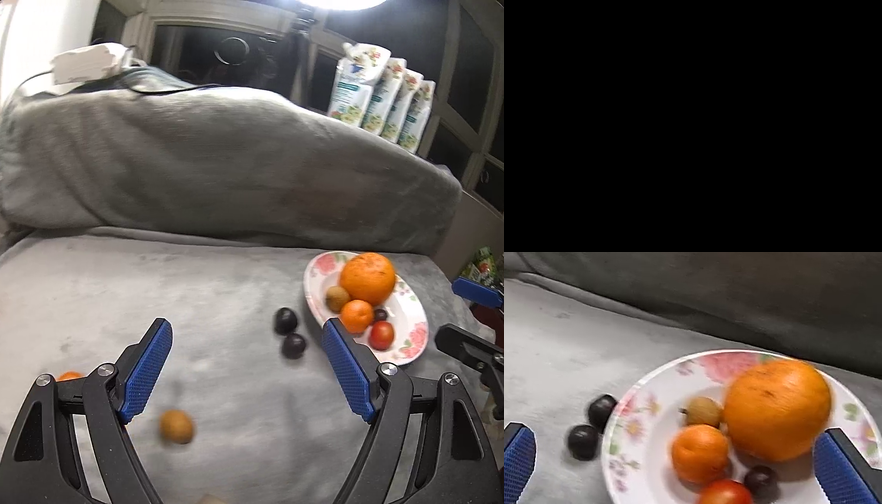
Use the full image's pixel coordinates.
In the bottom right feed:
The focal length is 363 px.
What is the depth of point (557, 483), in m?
0.219
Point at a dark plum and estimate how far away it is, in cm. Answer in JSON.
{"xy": [761, 483], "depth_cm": 19.6}
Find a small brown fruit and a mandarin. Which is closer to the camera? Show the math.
Small brown fruit: pixel (702, 411), depth: about 23.9 cm
Mandarin: pixel (700, 453), depth: about 20.3 cm
Comparison: 20.3 < 23.9
Closer to the camera: mandarin
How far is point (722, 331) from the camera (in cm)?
35.2
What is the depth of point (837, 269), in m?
0.269
